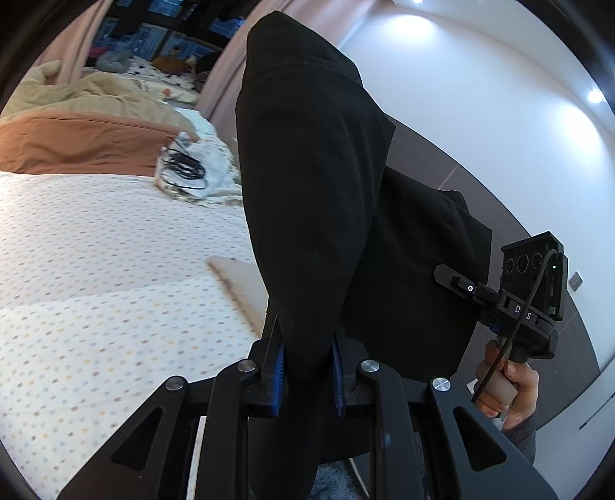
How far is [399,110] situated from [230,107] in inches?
41.08

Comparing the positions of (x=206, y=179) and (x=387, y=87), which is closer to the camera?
(x=206, y=179)

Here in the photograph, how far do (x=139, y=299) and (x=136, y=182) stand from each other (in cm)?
43.5

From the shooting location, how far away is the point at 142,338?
295 millimetres

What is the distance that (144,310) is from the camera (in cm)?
33.0

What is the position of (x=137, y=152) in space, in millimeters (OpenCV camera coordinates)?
(-574, -367, 589)

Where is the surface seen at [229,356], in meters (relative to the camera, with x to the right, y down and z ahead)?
(-0.132, 0.167, 0.371)

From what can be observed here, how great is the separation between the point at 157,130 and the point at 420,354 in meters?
0.94

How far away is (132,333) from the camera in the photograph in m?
0.29

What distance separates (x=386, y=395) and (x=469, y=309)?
218 millimetres

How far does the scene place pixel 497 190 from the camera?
0.90 meters

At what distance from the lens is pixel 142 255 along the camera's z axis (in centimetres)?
41.8

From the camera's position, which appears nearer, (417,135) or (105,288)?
(105,288)

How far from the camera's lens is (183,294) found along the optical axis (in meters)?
0.41

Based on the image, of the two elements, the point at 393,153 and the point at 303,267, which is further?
the point at 393,153

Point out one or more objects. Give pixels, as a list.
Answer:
- orange pillow (77,142)
- dotted white sheet (96,239)
- large black garment (319,185)
- beige blanket (96,96)

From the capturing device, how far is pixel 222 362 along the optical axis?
0.35 m

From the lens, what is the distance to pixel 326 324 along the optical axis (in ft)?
0.32
